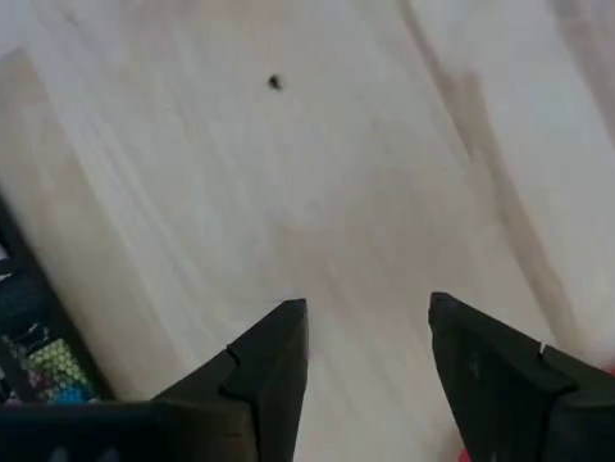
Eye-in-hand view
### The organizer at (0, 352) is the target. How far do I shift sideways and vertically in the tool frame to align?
Left 13.7 cm, down 4.2 cm.

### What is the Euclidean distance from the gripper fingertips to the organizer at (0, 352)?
14.8 cm.

